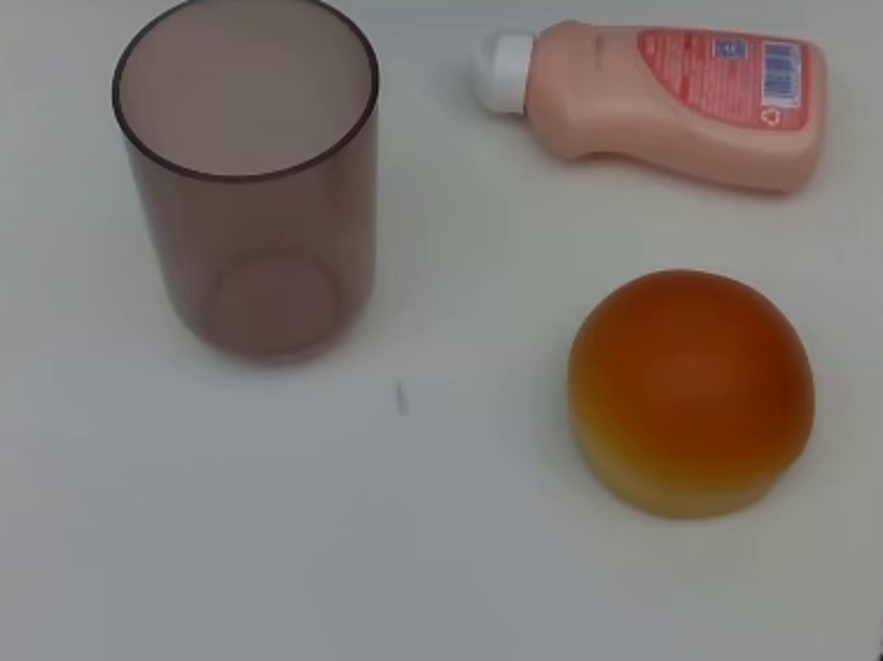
### If something were placed exactly halfway between the pink bottle seen at [715, 106] and the mauve cup, would it appear to the left of the pink bottle seen at [715, 106]?
A) no
B) yes
B

### From the camera's view, which side of the mauve cup should I push, right or left, to slide it away from the pink bottle seen at [715, 106]?
A) left
B) right
B

